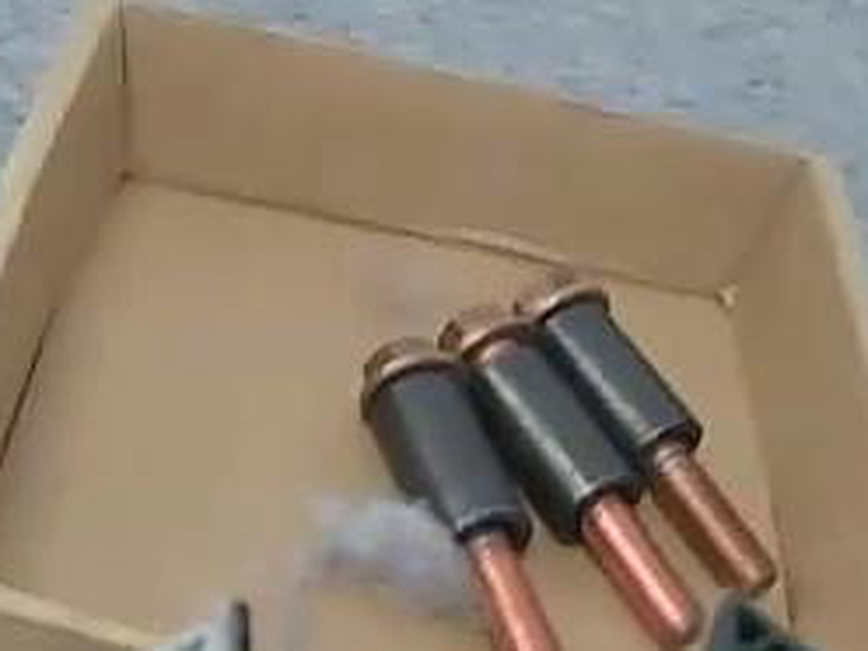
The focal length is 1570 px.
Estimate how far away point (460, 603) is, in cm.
24.8
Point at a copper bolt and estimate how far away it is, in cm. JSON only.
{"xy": [523, 638], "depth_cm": 23.8}
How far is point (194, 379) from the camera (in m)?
0.274
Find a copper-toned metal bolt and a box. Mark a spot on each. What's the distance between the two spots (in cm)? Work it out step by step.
Copper-toned metal bolt: pixel (568, 313), depth: about 28.4 cm
Box: pixel (236, 208), depth: about 31.1 cm
Offset in the image plane: about 6.7 cm
Depth offset = 31.1 - 28.4 = 2.7 cm
Distance = sqrt(offset in the image plane^2 + depth offset^2) = sqrt(6.7^2 + 2.7^2) = 7.2 cm
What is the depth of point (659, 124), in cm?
30.7
